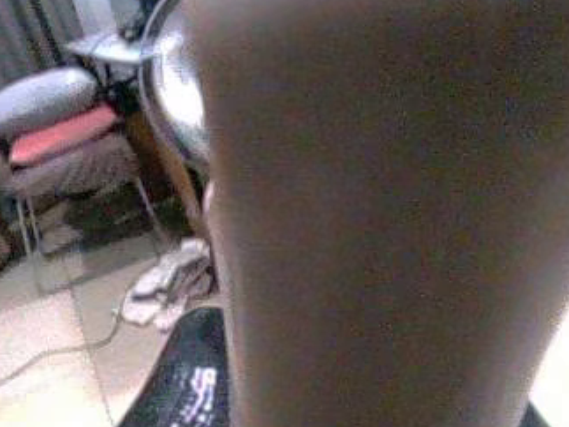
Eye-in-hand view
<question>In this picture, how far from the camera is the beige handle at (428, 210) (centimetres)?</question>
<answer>4.8</answer>
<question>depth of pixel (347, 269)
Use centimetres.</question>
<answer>4.9</answer>
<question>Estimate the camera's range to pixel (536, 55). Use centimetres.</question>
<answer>4.6</answer>
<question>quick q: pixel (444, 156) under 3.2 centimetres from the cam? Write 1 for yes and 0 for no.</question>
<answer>0</answer>
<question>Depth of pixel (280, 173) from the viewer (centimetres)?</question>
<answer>4.9</answer>
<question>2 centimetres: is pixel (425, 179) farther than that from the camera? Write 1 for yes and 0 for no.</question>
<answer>1</answer>
